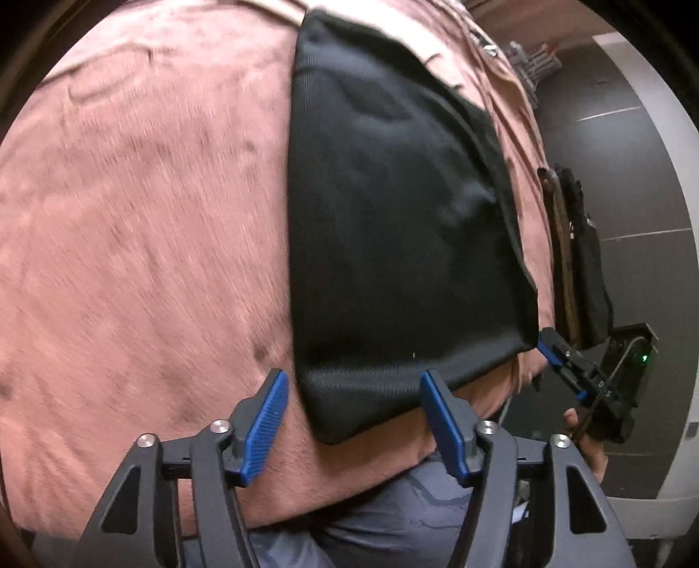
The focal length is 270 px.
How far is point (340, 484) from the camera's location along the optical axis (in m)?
0.127

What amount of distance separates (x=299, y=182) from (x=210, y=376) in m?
0.099

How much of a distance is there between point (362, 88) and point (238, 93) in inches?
3.34

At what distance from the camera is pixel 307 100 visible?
0.400 feet

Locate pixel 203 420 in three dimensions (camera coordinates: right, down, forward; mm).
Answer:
(-61, 49, 91)

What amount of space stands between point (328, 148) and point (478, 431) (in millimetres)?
145

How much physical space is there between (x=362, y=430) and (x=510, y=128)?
51.4 centimetres

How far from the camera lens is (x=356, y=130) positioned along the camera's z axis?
135 mm

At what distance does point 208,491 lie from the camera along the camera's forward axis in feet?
0.144

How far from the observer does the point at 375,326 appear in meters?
0.136

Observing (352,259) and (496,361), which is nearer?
(352,259)

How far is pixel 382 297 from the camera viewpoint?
0.138m

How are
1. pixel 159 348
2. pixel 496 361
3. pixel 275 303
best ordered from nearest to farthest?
pixel 159 348 < pixel 275 303 < pixel 496 361

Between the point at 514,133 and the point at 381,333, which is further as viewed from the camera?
the point at 514,133

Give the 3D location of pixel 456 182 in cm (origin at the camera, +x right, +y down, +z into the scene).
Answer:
(8.0, -9.0, 17.6)

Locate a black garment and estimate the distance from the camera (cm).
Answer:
[402,227], 14.7 cm

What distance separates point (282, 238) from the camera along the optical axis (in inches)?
4.68

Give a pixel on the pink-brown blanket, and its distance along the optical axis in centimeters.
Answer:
(140, 245), 8.0 centimeters

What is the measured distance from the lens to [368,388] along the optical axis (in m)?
0.128
